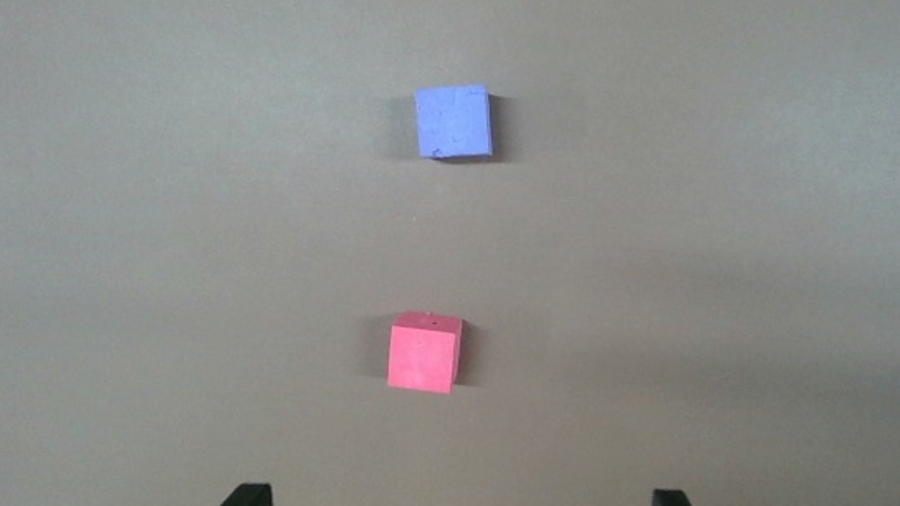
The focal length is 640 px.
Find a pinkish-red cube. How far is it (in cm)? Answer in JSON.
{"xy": [424, 353], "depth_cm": 59.6}
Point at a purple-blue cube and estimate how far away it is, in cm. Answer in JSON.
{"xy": [455, 124], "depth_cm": 56.2}
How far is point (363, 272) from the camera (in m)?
0.643
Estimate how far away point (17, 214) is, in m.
0.646
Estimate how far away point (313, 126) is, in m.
0.621
